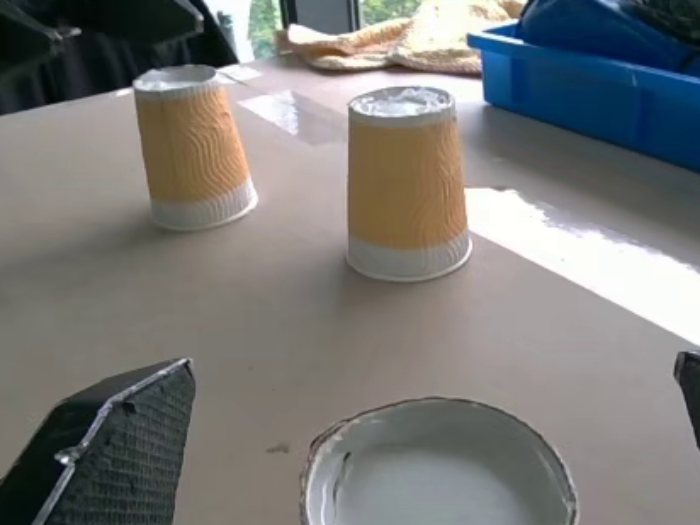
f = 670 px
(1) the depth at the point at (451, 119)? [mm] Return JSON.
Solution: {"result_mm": 339}
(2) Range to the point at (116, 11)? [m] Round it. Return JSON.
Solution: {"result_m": 0.37}
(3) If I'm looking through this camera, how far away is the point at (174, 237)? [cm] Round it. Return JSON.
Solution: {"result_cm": 42}
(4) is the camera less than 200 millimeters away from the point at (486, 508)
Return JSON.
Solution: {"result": true}
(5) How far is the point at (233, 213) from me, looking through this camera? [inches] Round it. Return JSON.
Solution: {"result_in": 17}
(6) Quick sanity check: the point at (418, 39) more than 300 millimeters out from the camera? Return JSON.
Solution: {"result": true}
